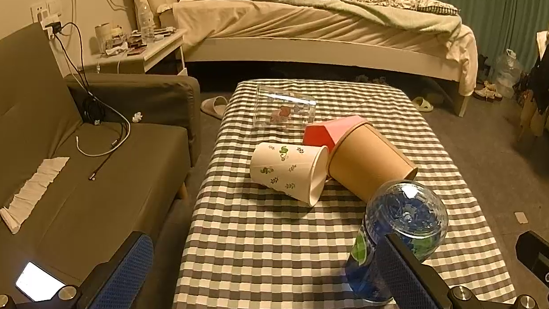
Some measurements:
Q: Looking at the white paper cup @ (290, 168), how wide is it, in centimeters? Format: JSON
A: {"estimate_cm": 5.8}
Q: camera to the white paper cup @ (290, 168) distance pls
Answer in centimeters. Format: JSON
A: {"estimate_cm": 30.6}
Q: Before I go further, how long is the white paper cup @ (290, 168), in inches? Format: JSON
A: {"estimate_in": 3.7}
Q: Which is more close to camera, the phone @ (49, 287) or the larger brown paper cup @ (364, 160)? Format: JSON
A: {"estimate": "larger brown paper cup"}
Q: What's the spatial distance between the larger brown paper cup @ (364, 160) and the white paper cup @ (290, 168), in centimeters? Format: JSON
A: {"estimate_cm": 8.6}
